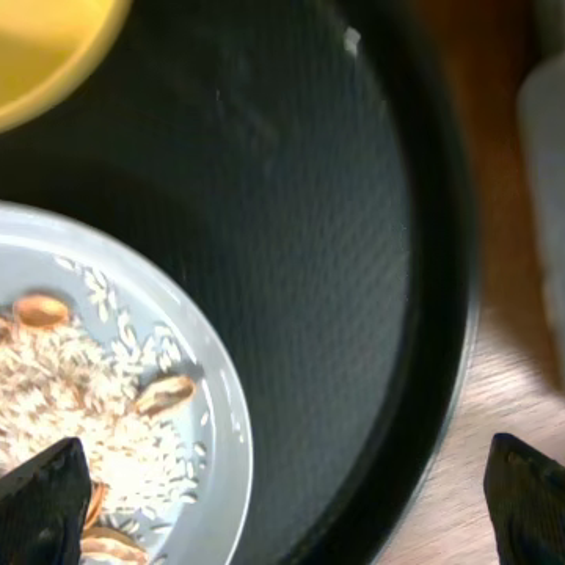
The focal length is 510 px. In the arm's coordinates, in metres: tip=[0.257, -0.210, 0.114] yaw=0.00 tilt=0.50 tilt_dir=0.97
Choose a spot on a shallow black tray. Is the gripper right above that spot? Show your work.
Shallow black tray: at (250, 148)
Spot straight below the gripper: (212, 361)
Offset right in the picture ~ 0.016 m
Offset up in the picture ~ 0.081 m
Picture right, in the arm's axes = (cos(yaw), sin(yaw)) = (cos(0.00), sin(0.00)) = (1.000, 0.000)
Picture up, in the arm's axes = (-sin(yaw), cos(yaw)) = (0.000, 1.000)
Move = offset right * picture right + offset up * picture up = 0.016 * (1.000, 0.000) + 0.081 * (0.000, 1.000) = (0.016, 0.081) m
Target = tip + move = (0.257, -0.210) + (0.016, 0.081) = (0.273, -0.129) m
Distance to move = sqrt(0.016**2 + 0.081**2) = 0.083 m
Lined up (within 0.02 m)? 0.083 >= 0.02, so no
